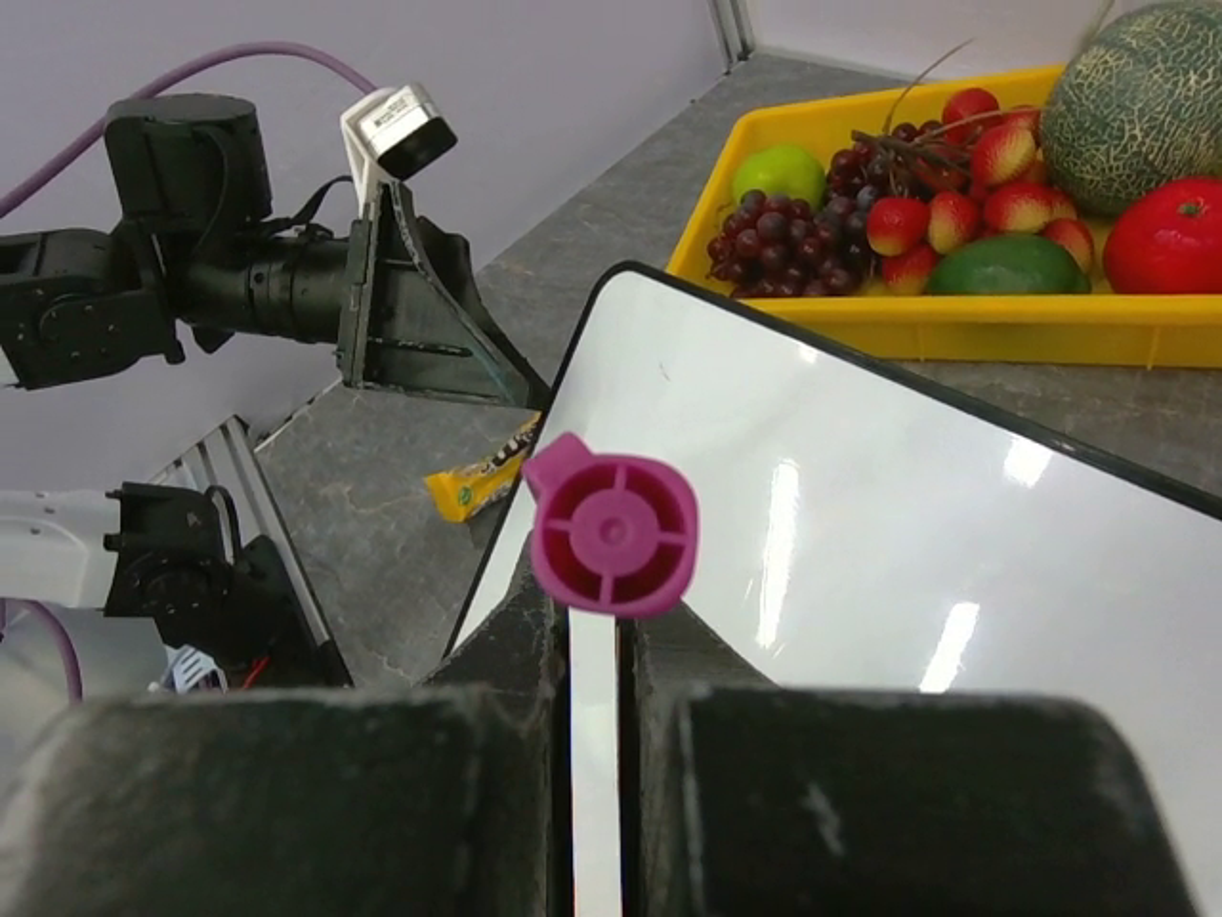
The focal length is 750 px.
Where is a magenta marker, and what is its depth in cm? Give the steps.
Position in the image: (617, 524)
Endpoints: (537, 515), (695, 543)
Size in pixels = sqrt((695 - 537)^2 + (543 - 515)^2) = 160 px
Real size: about 1.7 cm
Distance = focal length * real size / size in pixels = 750 * 1.7 / 160 = 8.0 cm
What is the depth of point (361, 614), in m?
0.56
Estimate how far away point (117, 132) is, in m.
0.34
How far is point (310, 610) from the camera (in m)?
0.58
